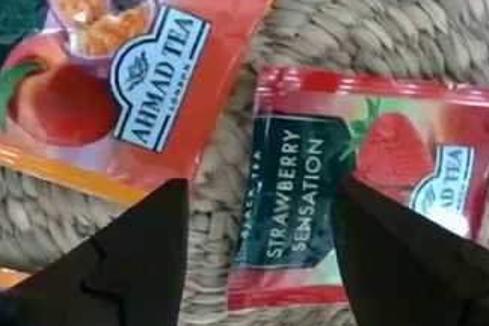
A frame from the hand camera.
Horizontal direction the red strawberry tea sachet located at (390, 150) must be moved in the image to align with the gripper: left.
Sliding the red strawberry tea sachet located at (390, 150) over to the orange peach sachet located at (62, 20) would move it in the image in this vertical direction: up.
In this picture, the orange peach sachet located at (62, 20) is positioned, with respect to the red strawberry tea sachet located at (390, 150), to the left.
